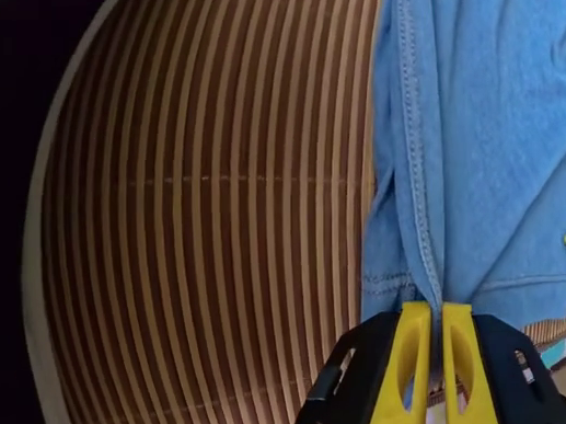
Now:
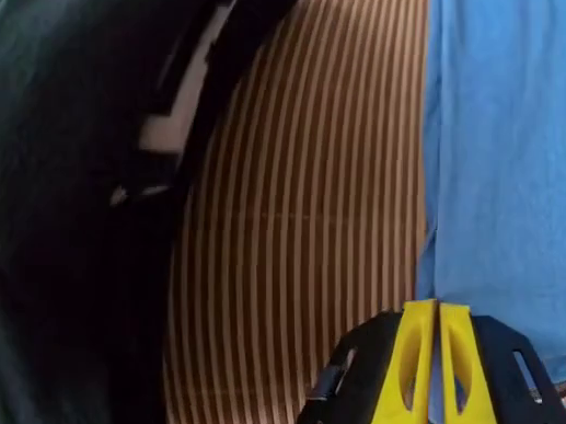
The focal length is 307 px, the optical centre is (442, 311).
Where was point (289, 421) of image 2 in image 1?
out of view
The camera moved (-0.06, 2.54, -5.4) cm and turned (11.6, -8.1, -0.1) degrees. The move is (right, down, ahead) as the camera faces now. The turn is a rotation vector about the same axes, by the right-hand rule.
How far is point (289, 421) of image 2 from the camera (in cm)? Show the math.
Same point in image 1: out of view, so can't triangulate
Estimated depth ~ 21.6 cm
